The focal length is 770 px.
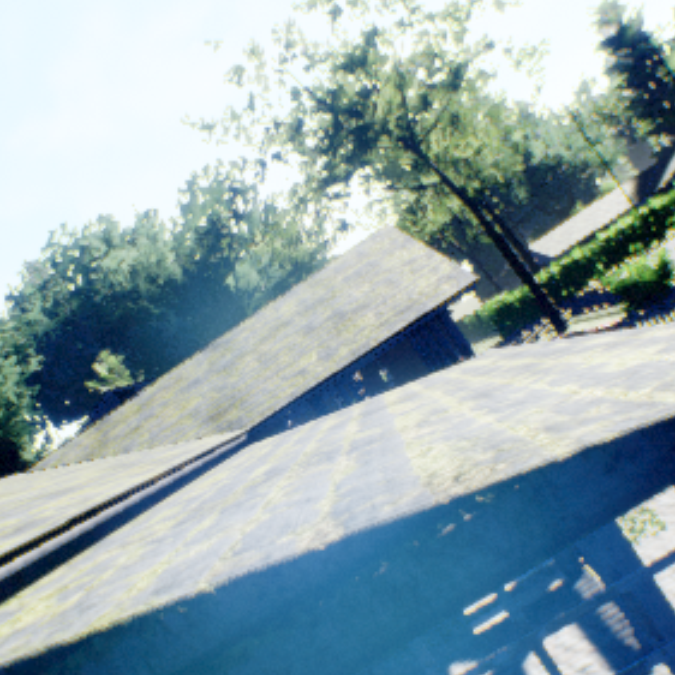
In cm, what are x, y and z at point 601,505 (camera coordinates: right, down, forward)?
(74, 49, 223)

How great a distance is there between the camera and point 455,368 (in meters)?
10.2

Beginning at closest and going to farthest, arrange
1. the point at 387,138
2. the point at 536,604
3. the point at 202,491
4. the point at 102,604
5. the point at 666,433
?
the point at 666,433 < the point at 102,604 < the point at 202,491 < the point at 536,604 < the point at 387,138

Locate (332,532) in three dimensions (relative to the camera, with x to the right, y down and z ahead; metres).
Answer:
(-0.02, 0.62, 2.37)

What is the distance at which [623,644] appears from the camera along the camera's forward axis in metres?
8.87

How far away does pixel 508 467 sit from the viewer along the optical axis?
2346 millimetres

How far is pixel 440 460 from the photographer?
2.99m

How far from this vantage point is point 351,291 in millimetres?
15195

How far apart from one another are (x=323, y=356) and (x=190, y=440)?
2.69 meters

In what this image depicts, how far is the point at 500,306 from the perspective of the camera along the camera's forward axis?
212 feet

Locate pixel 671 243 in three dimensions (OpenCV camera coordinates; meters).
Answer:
(22.73, -6.17, 55.94)

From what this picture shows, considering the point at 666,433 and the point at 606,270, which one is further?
the point at 606,270

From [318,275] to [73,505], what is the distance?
40.6ft

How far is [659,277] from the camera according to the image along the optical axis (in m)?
30.5

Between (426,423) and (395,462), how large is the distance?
3.86 ft

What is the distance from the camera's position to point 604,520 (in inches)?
87.8

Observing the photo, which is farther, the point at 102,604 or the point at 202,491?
the point at 202,491

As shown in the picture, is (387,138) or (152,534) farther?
(387,138)

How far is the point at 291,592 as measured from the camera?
2.25 meters

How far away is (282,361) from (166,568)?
11.1 meters

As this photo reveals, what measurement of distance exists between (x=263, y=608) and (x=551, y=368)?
3.18m

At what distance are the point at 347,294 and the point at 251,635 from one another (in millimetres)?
13101

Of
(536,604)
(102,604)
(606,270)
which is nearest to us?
(102,604)
